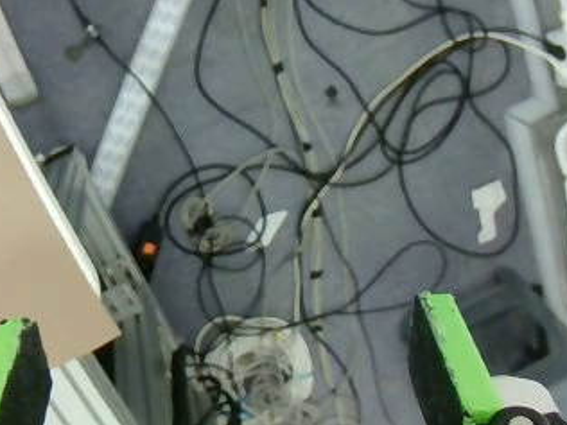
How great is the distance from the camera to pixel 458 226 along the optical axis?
4.817 feet

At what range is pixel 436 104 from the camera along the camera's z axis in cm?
136.4

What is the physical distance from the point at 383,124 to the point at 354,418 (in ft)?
2.386

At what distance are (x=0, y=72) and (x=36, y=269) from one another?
2.933 ft

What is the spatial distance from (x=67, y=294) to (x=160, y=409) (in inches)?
20.76

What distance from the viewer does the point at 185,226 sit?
4.304 ft

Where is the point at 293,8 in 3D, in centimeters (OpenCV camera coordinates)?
(2.1, -39.9, 123.3)

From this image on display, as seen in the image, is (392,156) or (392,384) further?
(392,384)

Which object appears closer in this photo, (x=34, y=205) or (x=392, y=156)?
(x=34, y=205)

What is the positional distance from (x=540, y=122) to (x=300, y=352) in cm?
74.8

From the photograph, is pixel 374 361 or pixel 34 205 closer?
pixel 34 205

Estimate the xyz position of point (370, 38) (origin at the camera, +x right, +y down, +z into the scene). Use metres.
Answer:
(0.179, -0.352, 1.288)

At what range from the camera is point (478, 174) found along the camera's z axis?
144.0 centimetres

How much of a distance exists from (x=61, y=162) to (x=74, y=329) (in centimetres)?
84.6

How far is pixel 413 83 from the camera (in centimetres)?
133.8

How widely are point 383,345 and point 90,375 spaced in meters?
1.040

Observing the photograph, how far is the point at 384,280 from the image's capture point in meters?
1.462

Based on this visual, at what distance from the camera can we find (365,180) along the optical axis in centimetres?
137.6

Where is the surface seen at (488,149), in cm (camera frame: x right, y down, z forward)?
(46.7, -13.7, 142.8)

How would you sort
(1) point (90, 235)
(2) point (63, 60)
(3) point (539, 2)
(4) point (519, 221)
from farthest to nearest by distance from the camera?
(4) point (519, 221)
(3) point (539, 2)
(2) point (63, 60)
(1) point (90, 235)

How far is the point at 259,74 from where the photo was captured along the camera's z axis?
125.7 cm

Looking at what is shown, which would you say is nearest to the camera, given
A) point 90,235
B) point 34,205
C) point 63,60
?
point 34,205

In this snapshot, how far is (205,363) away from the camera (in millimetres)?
1357
